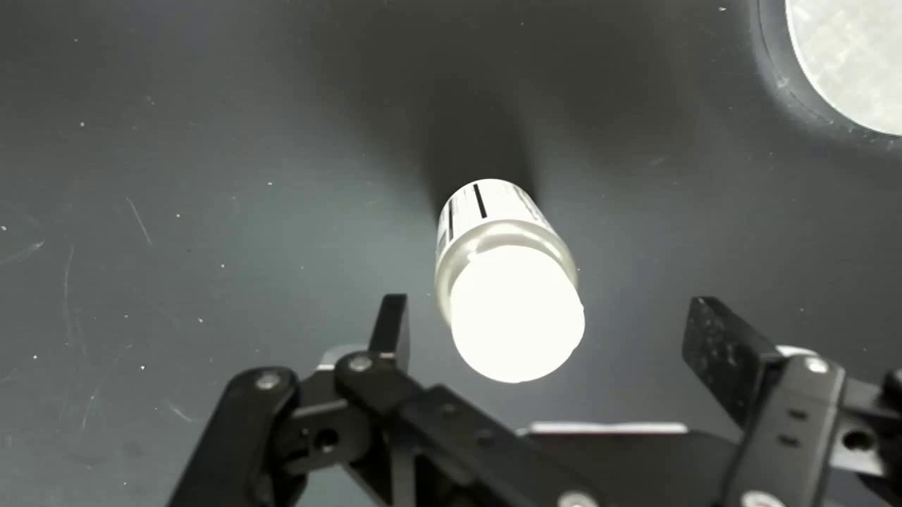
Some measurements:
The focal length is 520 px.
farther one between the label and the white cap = the label
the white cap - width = 4 cm
